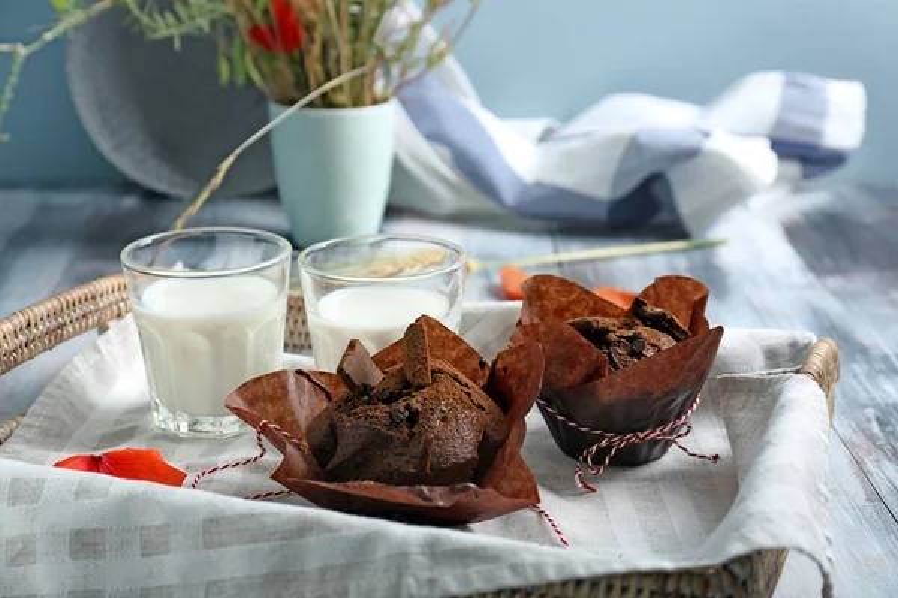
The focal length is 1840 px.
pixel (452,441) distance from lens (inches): 27.1
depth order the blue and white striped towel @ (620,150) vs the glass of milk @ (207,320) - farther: blue and white striped towel
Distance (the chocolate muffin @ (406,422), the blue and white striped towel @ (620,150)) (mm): 639
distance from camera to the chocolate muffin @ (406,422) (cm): 69.2
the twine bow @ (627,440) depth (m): 0.741
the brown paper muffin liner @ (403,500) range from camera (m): 0.661
